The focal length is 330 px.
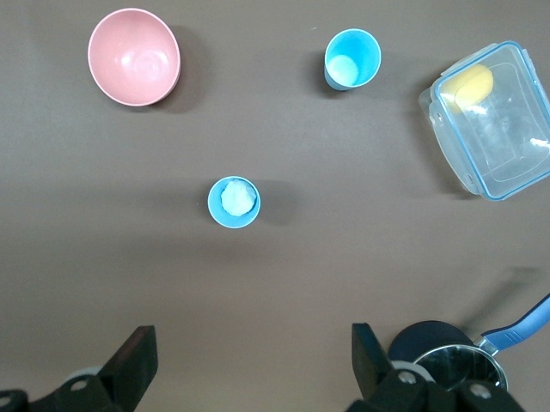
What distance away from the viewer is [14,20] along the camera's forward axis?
0.52 meters

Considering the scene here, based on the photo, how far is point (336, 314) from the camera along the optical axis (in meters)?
0.59

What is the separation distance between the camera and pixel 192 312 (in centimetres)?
59.7

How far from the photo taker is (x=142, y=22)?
1.601 feet

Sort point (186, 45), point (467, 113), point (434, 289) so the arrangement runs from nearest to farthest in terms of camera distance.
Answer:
point (467, 113) → point (186, 45) → point (434, 289)

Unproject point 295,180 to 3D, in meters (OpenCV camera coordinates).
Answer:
(0.030, -0.045, 0.558)

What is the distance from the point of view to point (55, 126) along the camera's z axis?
1.793 ft

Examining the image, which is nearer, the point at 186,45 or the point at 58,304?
the point at 186,45

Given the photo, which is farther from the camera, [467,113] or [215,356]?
[215,356]

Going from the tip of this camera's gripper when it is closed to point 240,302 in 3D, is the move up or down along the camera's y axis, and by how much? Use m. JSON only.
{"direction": "down", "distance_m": 0.110}

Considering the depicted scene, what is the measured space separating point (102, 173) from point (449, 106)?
55.4cm

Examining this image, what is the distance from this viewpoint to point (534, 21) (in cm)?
51.5

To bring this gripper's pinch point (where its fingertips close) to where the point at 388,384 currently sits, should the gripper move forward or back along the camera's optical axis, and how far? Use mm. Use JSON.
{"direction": "back", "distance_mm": 62}

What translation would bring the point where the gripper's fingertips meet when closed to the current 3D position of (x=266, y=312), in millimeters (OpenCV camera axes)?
(-8, 129, 431)

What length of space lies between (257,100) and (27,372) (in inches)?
25.72

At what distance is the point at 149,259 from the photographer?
1.907 feet

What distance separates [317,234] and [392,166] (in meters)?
0.17

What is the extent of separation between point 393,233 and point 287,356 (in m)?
0.29

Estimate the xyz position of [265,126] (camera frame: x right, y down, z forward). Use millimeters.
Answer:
(-18, -132, 544)

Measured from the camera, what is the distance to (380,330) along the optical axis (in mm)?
599

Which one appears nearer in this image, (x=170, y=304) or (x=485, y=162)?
(x=485, y=162)

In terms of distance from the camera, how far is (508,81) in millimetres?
470

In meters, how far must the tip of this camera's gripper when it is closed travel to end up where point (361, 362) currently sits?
0.06

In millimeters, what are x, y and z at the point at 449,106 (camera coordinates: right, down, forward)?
(245, -144, 467)

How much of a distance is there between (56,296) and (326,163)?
1.759ft

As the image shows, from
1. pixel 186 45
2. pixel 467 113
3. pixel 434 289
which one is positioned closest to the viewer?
pixel 467 113

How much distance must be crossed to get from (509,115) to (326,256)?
0.35m
